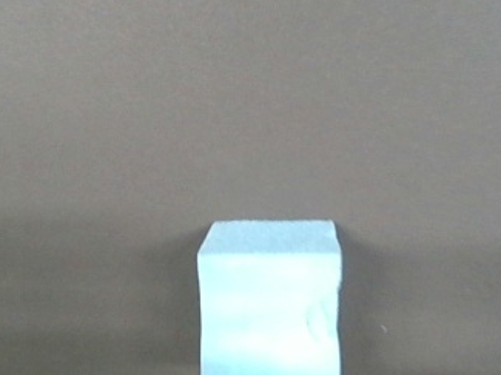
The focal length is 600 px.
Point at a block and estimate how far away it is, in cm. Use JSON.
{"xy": [267, 273], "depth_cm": 23.9}
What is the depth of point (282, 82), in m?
0.277
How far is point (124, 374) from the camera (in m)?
0.317
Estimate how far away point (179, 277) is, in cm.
30.3
